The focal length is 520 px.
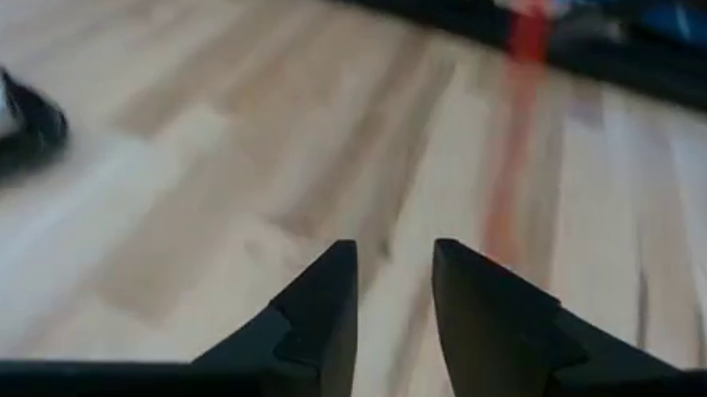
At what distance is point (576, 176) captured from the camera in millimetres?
379

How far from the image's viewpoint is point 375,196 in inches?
13.02

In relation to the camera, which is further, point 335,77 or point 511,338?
point 335,77

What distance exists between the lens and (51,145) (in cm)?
30.1

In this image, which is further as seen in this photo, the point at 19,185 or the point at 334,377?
the point at 19,185

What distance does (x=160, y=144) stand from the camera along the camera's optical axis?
0.334 metres

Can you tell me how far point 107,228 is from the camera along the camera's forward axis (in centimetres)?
28.0

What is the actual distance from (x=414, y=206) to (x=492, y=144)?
0.101 meters

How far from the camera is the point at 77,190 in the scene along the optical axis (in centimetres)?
29.5

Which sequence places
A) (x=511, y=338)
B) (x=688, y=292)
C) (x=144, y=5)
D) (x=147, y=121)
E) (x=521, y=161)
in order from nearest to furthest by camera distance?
(x=511, y=338) → (x=688, y=292) → (x=147, y=121) → (x=521, y=161) → (x=144, y=5)

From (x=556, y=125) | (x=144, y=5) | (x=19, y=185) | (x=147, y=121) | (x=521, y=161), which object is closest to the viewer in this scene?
(x=19, y=185)

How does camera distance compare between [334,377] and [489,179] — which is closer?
[334,377]

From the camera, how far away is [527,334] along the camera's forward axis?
6.5 centimetres

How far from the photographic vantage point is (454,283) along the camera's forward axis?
0.086 metres

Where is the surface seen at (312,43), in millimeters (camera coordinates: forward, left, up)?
(457, 37, 139)

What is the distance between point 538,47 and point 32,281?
1.463 ft

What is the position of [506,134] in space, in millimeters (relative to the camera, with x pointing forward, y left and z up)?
(403, -119, 50)

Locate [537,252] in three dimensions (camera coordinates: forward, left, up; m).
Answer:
(0.319, -0.111, -0.033)

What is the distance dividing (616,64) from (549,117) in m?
0.110

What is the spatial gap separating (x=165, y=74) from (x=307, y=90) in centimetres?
11.0

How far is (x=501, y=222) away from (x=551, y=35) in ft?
0.759

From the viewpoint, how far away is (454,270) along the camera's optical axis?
87mm

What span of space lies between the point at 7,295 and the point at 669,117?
1.678 feet
